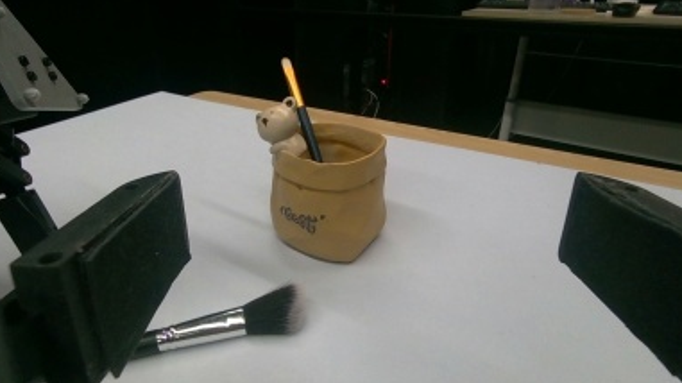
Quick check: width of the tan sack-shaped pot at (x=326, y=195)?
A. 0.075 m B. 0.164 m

A. 0.075 m

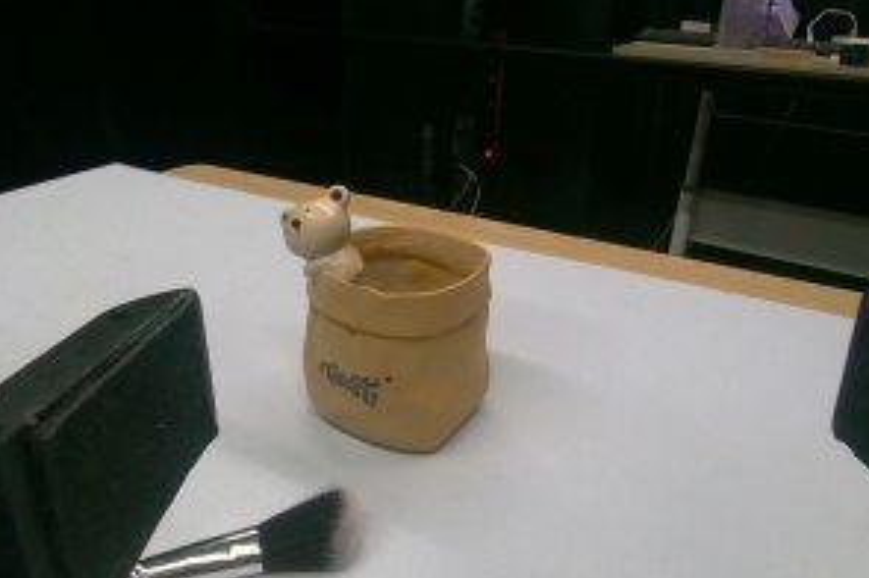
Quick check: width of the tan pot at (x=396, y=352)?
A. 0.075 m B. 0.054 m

A. 0.075 m

